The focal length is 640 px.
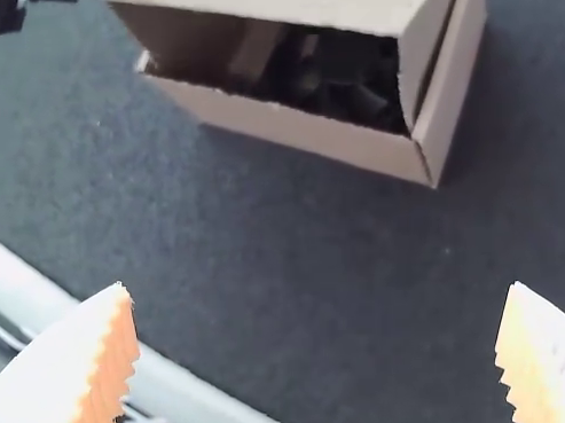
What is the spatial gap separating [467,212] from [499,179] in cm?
2.9

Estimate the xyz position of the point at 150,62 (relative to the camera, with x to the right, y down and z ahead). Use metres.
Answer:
(-0.079, -0.089, 0.361)

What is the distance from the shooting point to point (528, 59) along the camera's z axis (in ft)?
1.225

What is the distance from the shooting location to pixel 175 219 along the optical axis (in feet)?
1.392

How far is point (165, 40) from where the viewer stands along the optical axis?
1.202 feet

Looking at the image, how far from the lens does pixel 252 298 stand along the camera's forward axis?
15.55 inches

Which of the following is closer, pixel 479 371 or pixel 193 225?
pixel 479 371

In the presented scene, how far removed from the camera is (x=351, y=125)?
32.2 centimetres

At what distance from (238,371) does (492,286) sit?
164 millimetres

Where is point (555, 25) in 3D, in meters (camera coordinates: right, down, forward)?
(0.182, -0.125, 0.372)

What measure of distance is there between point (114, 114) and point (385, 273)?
238mm

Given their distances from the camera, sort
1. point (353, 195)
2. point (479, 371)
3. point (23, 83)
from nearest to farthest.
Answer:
point (479, 371) < point (353, 195) < point (23, 83)

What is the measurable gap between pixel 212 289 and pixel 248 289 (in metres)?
0.025

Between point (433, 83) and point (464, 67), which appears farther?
point (464, 67)

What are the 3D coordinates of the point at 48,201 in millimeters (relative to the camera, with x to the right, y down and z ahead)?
(-184, -8, 465)

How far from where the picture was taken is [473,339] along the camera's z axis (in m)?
0.346

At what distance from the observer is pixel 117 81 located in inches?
18.46

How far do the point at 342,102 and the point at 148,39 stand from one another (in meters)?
0.126

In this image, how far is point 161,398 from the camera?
0.400 meters

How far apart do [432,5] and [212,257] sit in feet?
0.706

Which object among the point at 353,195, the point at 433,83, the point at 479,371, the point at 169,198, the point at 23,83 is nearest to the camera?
the point at 433,83

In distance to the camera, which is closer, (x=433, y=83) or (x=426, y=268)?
(x=433, y=83)

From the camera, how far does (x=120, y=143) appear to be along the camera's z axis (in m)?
0.454
